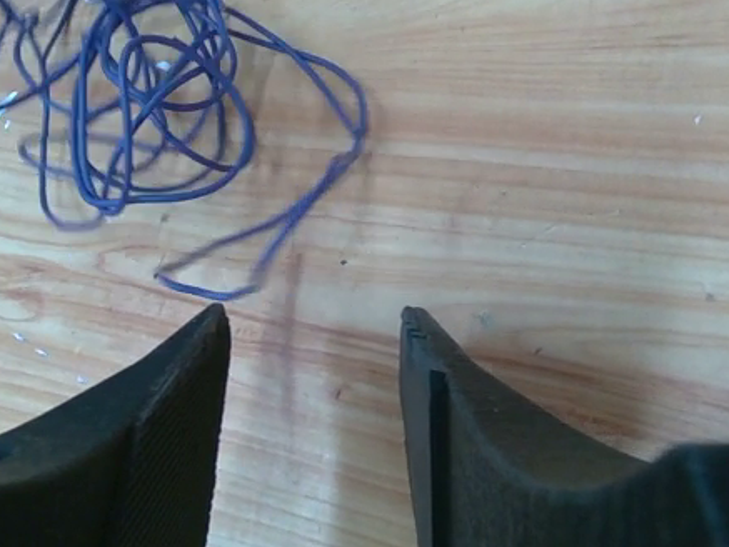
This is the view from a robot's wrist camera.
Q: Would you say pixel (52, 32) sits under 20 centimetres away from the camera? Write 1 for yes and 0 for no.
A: 0
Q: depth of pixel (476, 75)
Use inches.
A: 7.3
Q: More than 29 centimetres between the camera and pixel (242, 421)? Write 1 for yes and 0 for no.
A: 0
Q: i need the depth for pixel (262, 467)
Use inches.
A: 7.1
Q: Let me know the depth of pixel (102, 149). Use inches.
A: 8.6
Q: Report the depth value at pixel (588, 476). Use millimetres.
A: 68
